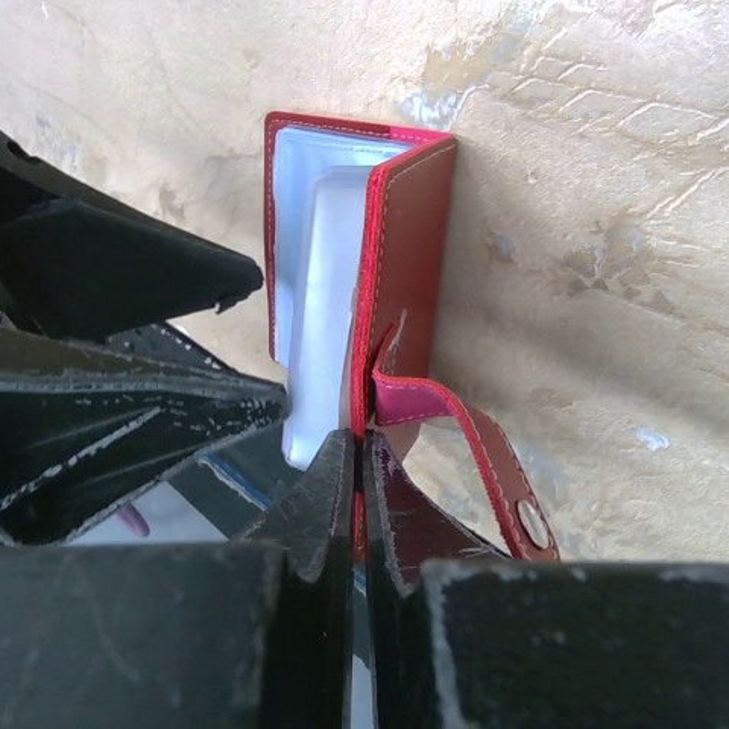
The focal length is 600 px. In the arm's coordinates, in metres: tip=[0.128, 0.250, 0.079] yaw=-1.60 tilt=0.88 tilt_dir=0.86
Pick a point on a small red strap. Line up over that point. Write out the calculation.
Small red strap: pixel (403, 398)
Going straight down, the gripper lands at: (503, 373)
Gap right in the picture ≈ 0.015 m, ignoring height (the point only appears left of the landing spot because of the viewpoint)
Gap up in the picture ≈ 0.018 m, ignoring height (the point only appears below the landing spot because of the viewpoint)
Picture right, in the arm's axes = (cos(yaw), sin(yaw)) = (cos(-1.60), sin(-1.60)) = (-0.029, -1.000)
Picture up, in the arm's axes = (-sin(yaw), cos(yaw)) = (1.000, -0.029)
Move = gap right · picture right + gap up · picture up = 0.015 · (-0.029, -1.000) + 0.018 · (1.000, -0.029) = (0.018, -0.016) m
New position = tip + move = (0.128, 0.250) + (0.018, -0.016) = (0.146, 0.234) m
Length of the move = √(0.018² + (-0.016)²) = 0.024 m
Lined up before moving (within 0.02 m)? 0.024 ≥ 0.02, so no
